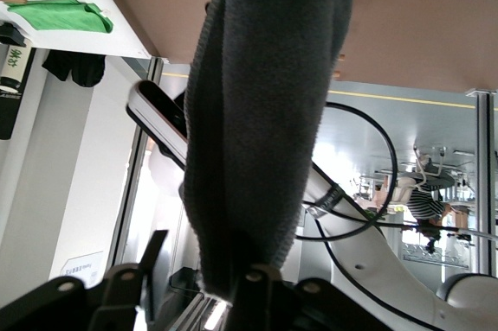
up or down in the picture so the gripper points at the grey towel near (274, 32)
up
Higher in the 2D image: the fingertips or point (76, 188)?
point (76, 188)
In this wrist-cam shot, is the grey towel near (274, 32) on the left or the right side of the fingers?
right
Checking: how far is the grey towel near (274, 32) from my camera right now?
139 mm
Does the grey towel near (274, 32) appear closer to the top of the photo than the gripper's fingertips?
yes
